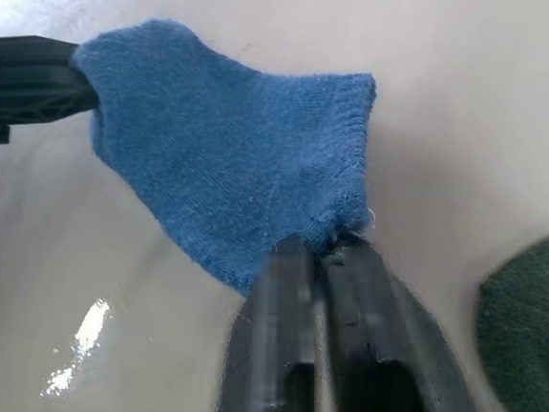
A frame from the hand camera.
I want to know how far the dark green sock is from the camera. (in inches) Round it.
4 inches
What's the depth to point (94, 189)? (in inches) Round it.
8 inches
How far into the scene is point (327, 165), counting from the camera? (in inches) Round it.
4 inches
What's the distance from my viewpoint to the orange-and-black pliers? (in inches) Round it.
I'd need a view that shows the orange-and-black pliers, and this one doesn't.
